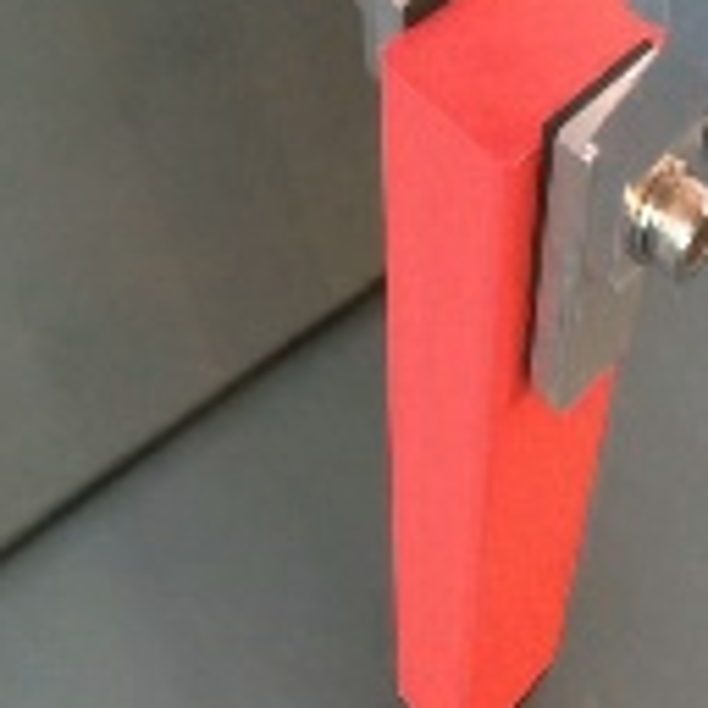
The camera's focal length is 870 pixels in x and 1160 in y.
Q: Which is farther away in this picture, the spot at pixel 41,235 or the spot at pixel 495,279?
Options: the spot at pixel 41,235 | the spot at pixel 495,279
A: the spot at pixel 41,235
Q: Need the farther of the spot at pixel 483,522 and the spot at pixel 102,168 from the camera.
Options: the spot at pixel 102,168 | the spot at pixel 483,522
A: the spot at pixel 102,168
Q: Could you estimate how far the spot at pixel 566,135 is from the camera?
Options: 0.115 m | 0.357 m | 0.628 m | 0.203 m
A: 0.115 m
Q: Of the two, the spot at pixel 600,384 and the spot at pixel 500,389, which one is farther back?
Options: the spot at pixel 600,384 | the spot at pixel 500,389
A: the spot at pixel 600,384
Q: Work out how far the spot at pixel 500,389 is from the spot at pixel 41,235.
Options: 0.169 m | 0.402 m | 0.261 m
A: 0.169 m
